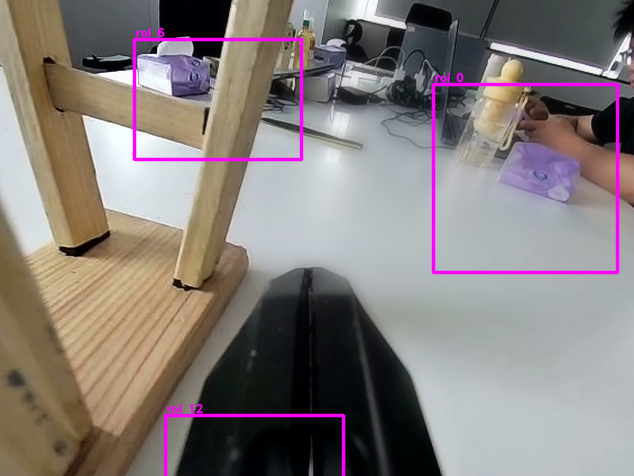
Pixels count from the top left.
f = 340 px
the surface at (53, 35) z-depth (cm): 19
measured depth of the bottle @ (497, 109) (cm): 67
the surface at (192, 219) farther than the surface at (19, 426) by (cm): 10
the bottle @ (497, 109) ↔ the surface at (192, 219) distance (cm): 66
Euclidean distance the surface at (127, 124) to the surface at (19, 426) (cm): 16
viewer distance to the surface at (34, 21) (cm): 18
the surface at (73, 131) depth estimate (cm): 22
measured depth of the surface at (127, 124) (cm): 20
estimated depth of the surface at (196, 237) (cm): 21
